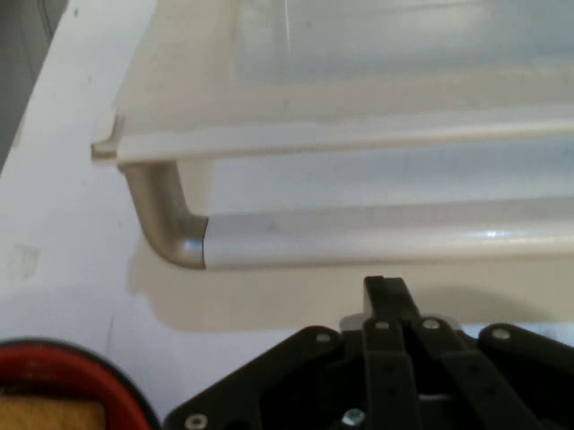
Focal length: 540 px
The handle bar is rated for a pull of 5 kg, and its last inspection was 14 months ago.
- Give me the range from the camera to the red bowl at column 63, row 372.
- 252 mm
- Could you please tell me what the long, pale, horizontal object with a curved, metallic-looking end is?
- It is a handle bar attached to a pale, door-like panel.
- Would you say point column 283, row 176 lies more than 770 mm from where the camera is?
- no
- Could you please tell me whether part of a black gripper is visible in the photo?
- Yes, it is.
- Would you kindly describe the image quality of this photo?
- The photo looks somewhat soft and grainy, with little fine detail.
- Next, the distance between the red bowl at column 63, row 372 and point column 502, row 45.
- 303 mm
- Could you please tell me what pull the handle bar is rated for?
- 5 kg
